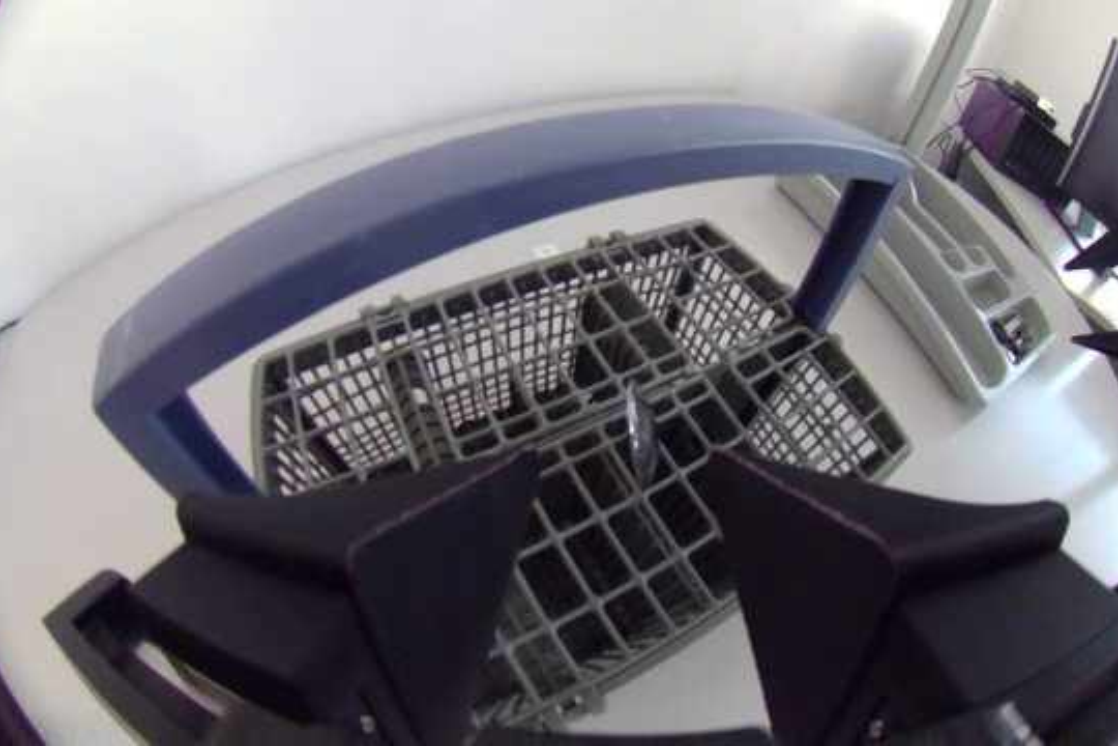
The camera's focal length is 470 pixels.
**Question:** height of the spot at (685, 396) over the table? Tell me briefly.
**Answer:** It's 12.0 centimeters up.

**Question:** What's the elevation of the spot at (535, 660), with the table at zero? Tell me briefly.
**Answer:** It's 11.7 centimeters up.

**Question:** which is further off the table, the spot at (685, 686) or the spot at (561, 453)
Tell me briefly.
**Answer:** The spot at (561, 453) is higher.

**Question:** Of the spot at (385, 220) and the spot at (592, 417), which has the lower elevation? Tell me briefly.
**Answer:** The spot at (592, 417) is lower.

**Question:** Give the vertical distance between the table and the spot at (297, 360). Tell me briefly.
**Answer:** It's 11.9 centimeters up.

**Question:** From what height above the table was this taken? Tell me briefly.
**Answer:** It's 25.1 centimeters up.

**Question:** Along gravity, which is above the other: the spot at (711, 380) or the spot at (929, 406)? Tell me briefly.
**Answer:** The spot at (711, 380) is higher.

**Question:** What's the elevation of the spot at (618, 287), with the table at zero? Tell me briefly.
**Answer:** Its height is 11.9 centimeters.

